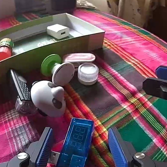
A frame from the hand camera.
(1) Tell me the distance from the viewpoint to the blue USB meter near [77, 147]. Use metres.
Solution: 0.106 metres.
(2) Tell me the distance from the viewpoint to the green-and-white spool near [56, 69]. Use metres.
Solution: 0.147 metres.
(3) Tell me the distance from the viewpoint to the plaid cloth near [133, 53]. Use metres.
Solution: 0.239 metres.
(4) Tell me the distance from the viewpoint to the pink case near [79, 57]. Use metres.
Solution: 0.179 metres.
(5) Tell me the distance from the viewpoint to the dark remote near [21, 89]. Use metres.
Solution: 0.131 metres.
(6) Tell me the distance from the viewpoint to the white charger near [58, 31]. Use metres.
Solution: 0.243 metres.
